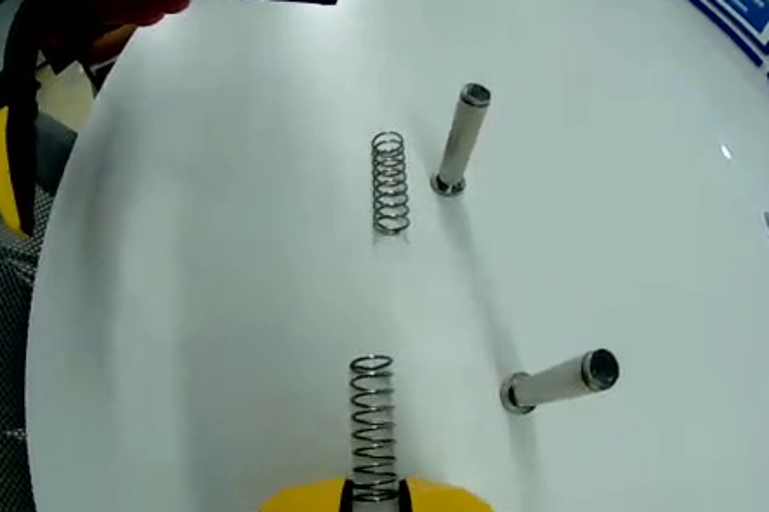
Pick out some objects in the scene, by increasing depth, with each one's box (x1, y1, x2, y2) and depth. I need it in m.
- metal cylindrical pin: [500, 349, 620, 413]; 0.081 m
- metal cylindrical pin: [431, 83, 491, 196]; 0.113 m

